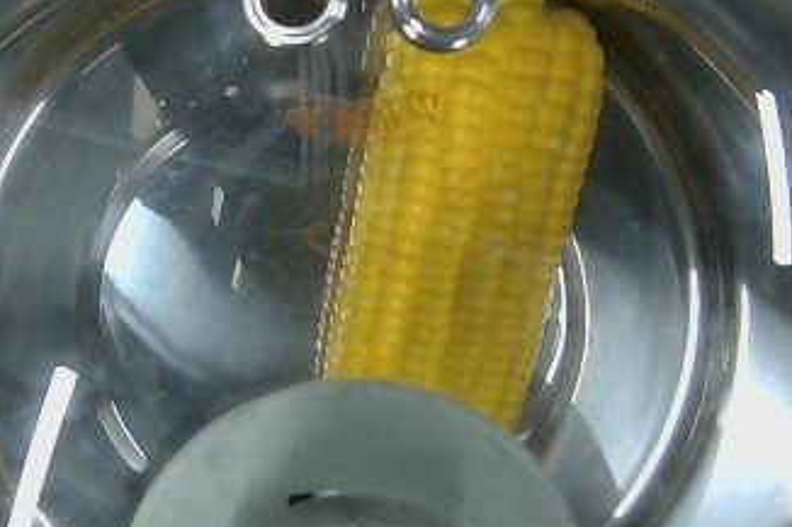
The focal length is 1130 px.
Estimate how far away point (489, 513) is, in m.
0.171
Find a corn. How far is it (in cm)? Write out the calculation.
Location: (472, 161)
Opposite edges: (354, 166), (569, 218)
Size in the image = √((569 - 354)² + (218 - 166)²) = 221 px
Physical size ≈ 4.8 cm
Distance = focal length × physical size / size in the image = 1130 × 4.8 / 221 = 24.5 cm
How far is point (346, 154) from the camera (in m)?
0.284
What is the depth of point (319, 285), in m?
0.304
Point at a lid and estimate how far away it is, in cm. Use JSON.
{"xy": [13, 229], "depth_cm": 27.4}
